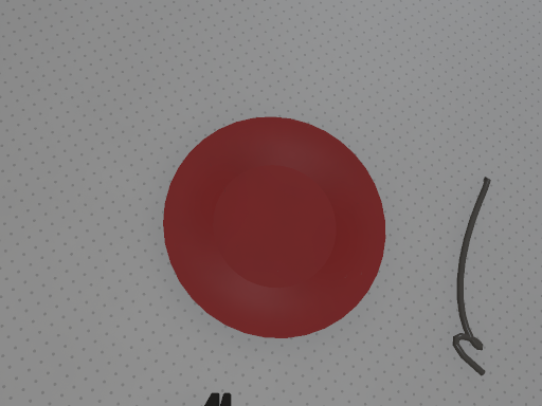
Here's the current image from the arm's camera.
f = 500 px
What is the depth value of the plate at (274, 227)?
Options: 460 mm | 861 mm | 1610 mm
460 mm

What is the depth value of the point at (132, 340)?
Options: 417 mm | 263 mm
417 mm

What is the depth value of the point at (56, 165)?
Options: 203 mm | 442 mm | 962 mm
442 mm

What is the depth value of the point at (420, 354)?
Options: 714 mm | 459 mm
459 mm

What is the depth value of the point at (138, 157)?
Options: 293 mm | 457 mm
457 mm

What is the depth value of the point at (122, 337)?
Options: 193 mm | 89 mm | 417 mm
417 mm

